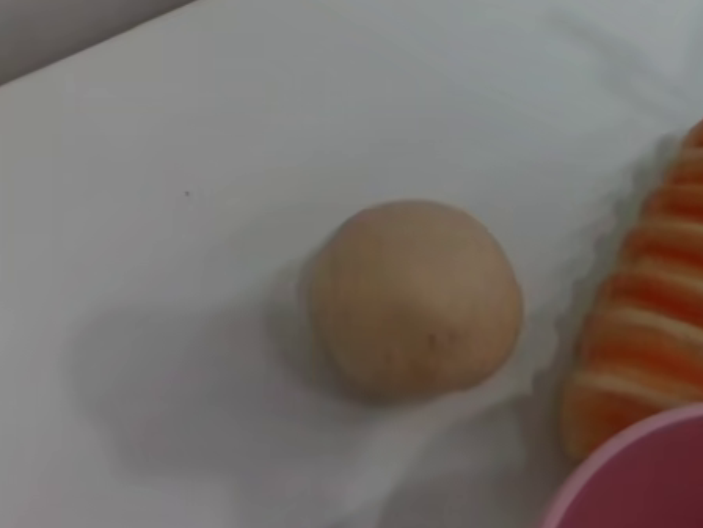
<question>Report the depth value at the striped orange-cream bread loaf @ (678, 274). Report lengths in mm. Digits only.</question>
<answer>274</answer>
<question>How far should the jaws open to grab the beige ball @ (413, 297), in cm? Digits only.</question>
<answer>6.1</answer>
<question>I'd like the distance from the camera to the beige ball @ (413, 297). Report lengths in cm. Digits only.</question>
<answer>26.7</answer>
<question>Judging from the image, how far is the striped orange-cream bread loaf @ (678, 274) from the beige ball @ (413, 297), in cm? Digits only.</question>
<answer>7.7</answer>
